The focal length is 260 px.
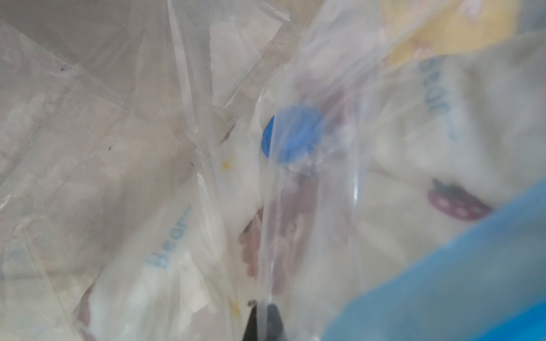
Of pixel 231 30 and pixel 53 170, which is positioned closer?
pixel 53 170

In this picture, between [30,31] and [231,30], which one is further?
[231,30]

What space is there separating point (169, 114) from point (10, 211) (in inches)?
5.91

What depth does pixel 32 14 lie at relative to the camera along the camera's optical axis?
22.3 centimetres

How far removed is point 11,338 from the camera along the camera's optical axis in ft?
0.680

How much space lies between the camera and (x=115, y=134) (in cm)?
24.2

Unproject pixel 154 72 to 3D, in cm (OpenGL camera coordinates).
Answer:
(-12.0, 9.3, -25.9)

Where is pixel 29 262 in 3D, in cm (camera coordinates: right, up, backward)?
(-20.6, -7.2, -21.3)

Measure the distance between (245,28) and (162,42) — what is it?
0.097 m

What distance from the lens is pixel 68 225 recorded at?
0.224 m

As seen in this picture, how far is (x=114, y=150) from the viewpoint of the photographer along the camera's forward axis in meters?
0.241

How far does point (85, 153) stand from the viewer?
23.2 centimetres

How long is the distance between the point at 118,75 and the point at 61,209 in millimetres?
125

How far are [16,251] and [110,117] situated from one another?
0.424 ft

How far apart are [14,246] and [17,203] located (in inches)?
1.33

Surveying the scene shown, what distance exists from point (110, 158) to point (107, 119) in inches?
1.38

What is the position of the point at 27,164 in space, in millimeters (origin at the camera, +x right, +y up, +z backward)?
(-209, 5, -216)

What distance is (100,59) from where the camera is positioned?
241 mm

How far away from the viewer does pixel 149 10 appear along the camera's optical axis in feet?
0.852

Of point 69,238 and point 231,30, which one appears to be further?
point 231,30

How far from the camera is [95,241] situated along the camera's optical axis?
0.760 feet
